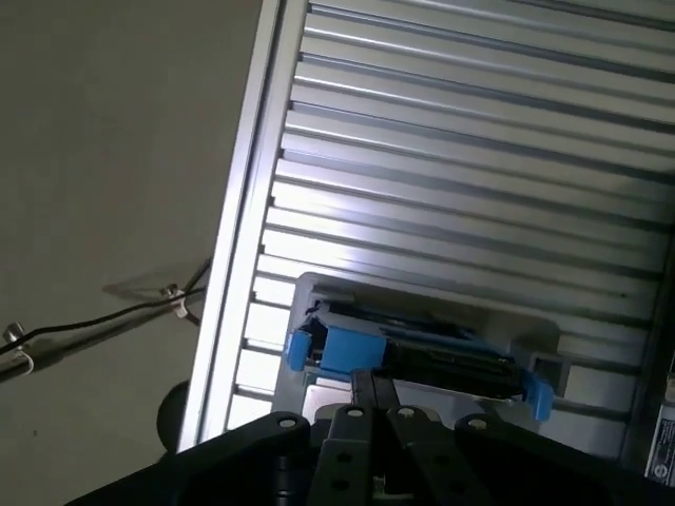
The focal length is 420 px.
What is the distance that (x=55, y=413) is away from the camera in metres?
1.180

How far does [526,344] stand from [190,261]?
3.266ft

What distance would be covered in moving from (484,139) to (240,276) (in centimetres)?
23.1

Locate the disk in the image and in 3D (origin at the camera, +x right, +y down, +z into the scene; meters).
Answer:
[432,353], at (0.044, 0.044, 0.194)

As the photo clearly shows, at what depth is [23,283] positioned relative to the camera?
3.892 ft

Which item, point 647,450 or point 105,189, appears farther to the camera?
point 105,189

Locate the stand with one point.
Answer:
(538, 339)

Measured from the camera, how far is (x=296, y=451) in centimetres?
10.7

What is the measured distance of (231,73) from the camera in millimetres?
1161

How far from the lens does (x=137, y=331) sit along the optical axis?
1.169 m

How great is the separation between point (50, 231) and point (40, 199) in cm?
9.7

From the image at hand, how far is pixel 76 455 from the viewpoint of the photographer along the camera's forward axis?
1.181m

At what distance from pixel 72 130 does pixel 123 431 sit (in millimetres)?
876

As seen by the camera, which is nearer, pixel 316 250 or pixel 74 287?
pixel 316 250

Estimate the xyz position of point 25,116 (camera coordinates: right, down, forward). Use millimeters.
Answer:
(-910, -416, 1206)

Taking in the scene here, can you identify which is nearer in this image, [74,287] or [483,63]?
[483,63]

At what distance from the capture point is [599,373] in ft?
1.130

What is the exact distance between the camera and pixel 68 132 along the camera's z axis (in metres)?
1.191

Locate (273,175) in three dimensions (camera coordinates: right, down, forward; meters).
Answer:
(-0.053, -0.070, 0.351)

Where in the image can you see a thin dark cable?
(82, 324)
